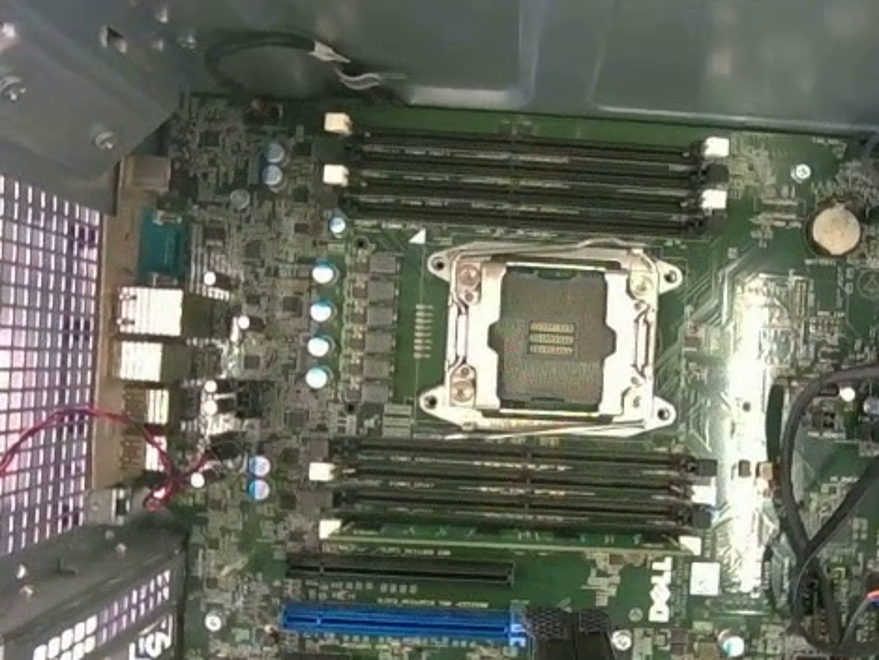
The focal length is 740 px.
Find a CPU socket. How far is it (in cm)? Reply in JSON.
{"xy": [548, 323], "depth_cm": 30.2}
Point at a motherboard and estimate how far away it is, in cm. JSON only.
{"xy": [486, 357], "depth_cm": 29.6}
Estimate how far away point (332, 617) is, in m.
0.293
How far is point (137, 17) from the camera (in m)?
0.224
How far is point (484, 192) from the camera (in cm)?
30.1
